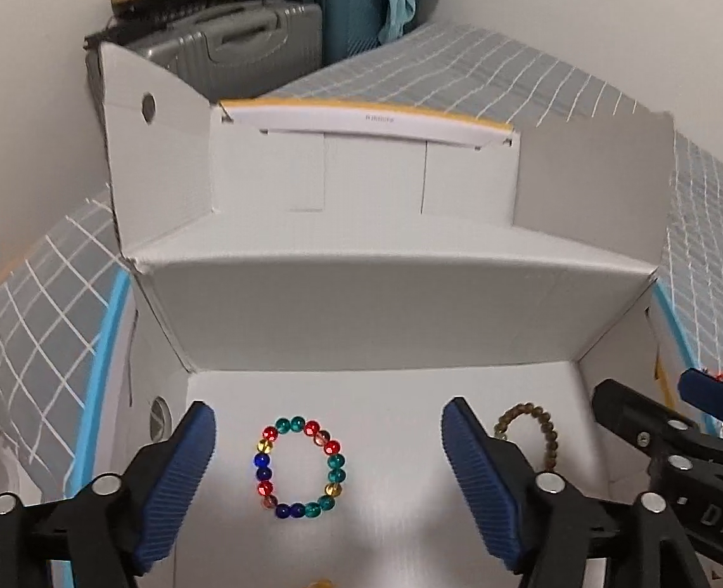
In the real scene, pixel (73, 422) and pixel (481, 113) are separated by 74.6 cm, point to point.
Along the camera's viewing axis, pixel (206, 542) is 19.2 cm out.
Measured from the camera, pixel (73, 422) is 22.1 cm away.
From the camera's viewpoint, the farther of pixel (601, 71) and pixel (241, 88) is pixel (601, 71).
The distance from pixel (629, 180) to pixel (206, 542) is 39.6 cm.
